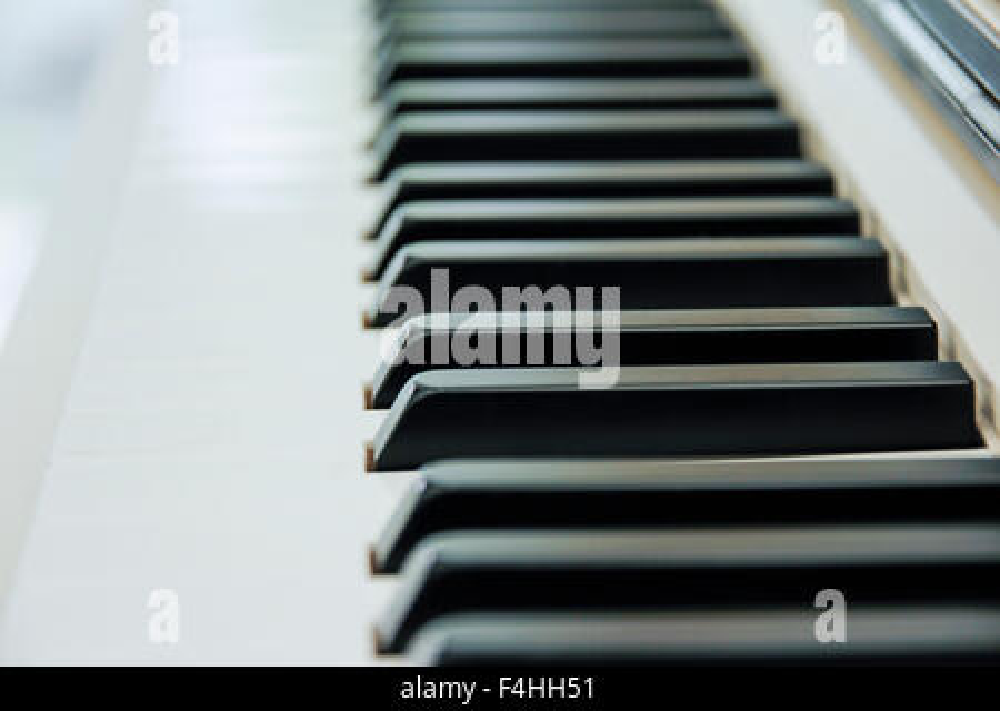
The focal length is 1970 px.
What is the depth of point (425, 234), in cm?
36.2
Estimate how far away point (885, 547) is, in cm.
28.1
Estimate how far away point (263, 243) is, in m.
0.37
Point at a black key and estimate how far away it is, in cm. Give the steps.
Location: (678, 412)
Edge pixels: (385, 421), (972, 403)
Apparent span = √((972 - 385)² + (421 - 403)²) = 587 px
Physical span ≈ 9.2 cm
Distance from the camera = focal length × physical span / apparent span = 1970 × 9.2 / 587 = 30.9 cm
